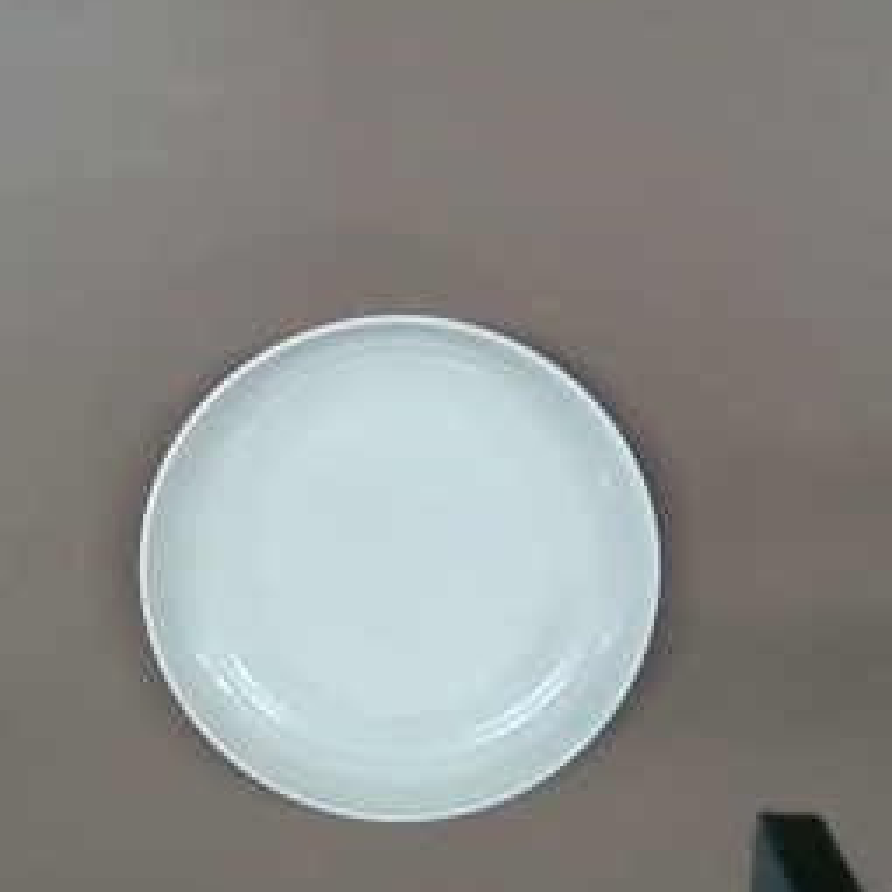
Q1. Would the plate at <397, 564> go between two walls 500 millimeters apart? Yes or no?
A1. yes

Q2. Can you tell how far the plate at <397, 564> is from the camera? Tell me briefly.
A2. 536 millimeters or so.

